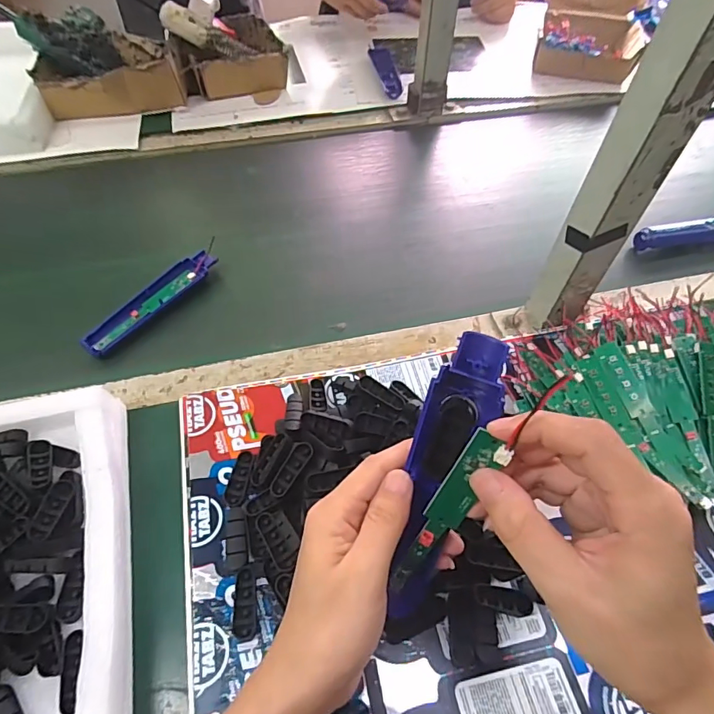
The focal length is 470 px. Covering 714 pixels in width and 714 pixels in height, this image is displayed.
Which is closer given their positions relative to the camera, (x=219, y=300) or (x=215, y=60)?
(x=219, y=300)

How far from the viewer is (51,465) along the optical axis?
1.258 ft

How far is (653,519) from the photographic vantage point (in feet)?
0.61

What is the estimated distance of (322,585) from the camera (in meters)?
0.24

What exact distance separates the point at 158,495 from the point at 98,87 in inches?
25.83

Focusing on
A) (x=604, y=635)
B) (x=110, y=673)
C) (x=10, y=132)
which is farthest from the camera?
(x=10, y=132)

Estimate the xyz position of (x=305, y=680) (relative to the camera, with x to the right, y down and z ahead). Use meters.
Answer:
(-0.024, 0.152, 0.221)

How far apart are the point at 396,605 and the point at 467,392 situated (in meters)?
0.14

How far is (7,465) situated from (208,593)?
202 mm

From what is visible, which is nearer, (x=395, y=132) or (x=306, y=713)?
(x=306, y=713)

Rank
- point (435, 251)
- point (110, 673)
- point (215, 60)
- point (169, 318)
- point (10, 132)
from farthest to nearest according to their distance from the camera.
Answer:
point (215, 60) → point (10, 132) → point (435, 251) → point (169, 318) → point (110, 673)

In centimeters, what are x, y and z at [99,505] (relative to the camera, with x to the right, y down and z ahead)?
(-19.6, 11.3, 35.7)

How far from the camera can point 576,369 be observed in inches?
17.04

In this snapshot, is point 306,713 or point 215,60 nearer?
point 306,713

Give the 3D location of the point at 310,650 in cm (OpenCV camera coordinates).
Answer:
(-2.2, 14.0, 22.4)

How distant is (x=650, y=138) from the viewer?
33.6cm

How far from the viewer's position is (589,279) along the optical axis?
0.46 m

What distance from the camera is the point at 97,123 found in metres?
0.74

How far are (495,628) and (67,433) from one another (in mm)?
375

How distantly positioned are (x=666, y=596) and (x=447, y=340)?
0.35 metres

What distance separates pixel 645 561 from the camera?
0.18 metres

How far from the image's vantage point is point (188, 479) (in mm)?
405

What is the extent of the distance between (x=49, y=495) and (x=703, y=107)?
55.7 centimetres
